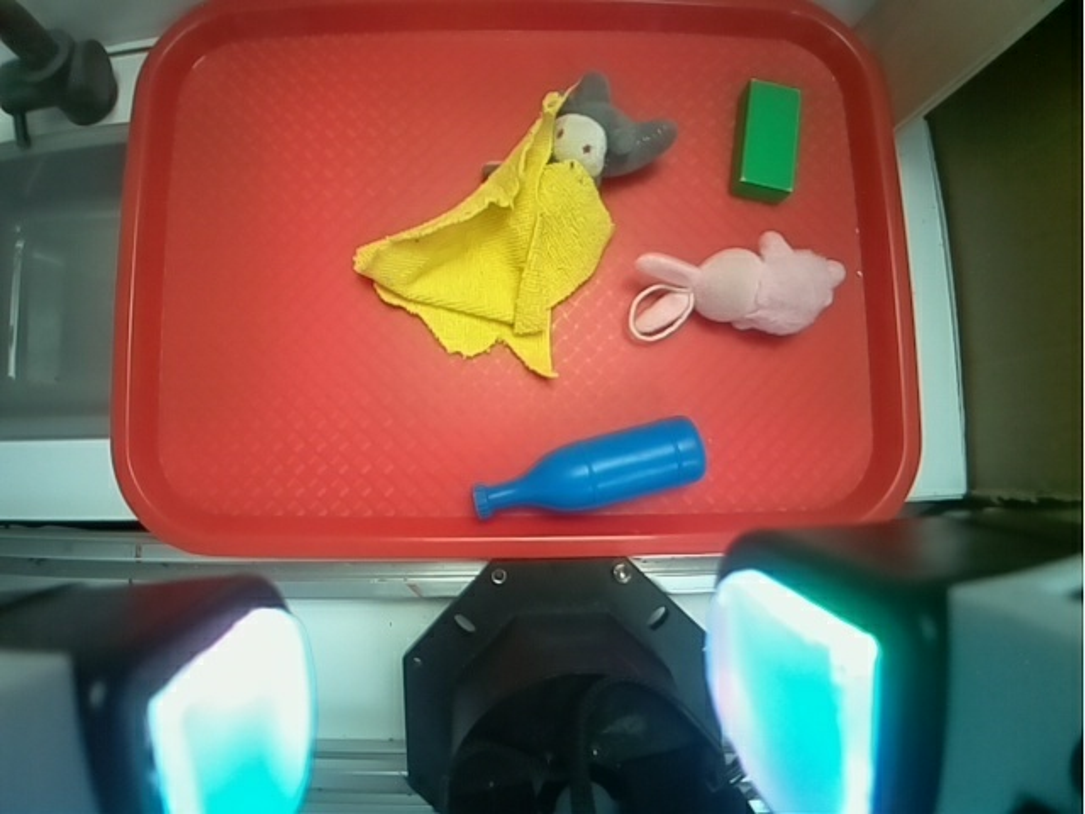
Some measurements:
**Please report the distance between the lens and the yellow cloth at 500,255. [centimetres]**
27.2 cm

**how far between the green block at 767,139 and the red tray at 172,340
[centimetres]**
32.3 cm

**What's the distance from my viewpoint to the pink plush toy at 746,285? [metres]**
0.255 m

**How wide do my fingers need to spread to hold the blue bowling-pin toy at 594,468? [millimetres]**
33 mm

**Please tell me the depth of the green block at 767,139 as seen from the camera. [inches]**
11.0 in

